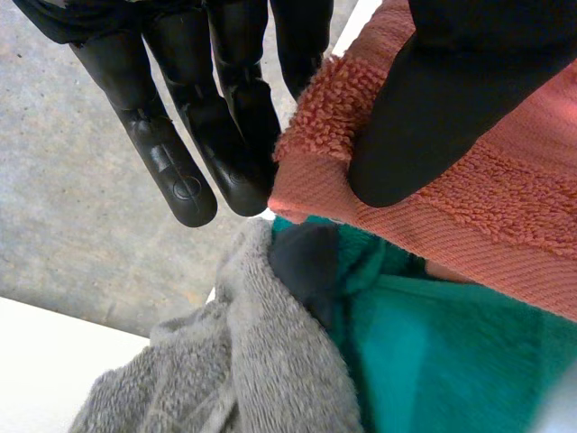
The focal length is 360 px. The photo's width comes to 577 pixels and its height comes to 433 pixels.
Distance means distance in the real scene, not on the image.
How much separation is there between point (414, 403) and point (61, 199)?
53.6cm

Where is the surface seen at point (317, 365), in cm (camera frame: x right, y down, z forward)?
(1.2, 6.2, 15.1)

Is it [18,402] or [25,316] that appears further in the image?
[25,316]

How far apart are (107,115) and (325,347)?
48.8cm

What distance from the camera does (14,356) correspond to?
43.5 centimetres

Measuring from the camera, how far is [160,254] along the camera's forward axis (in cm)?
57.2

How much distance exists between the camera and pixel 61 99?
0.481 m

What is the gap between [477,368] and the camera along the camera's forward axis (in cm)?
13.7

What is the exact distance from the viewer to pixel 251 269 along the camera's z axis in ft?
0.625

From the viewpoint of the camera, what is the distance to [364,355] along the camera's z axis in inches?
7.24

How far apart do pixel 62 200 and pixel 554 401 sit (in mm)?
580

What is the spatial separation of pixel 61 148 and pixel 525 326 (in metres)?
0.565

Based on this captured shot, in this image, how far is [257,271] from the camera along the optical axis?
0.187 m

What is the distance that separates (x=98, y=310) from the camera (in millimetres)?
562

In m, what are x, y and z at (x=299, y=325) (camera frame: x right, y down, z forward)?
(0.005, 0.048, 0.161)

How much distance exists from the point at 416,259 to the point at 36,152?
52.4cm

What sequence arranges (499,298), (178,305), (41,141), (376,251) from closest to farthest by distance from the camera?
(499,298) < (376,251) < (41,141) < (178,305)

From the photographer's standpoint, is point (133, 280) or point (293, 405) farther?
point (133, 280)

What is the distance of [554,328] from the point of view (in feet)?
0.405

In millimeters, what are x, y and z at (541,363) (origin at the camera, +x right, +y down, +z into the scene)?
(89, 51, 123)

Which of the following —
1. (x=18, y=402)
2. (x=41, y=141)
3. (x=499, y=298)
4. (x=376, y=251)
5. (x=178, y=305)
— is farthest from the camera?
(x=178, y=305)

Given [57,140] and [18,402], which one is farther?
[57,140]
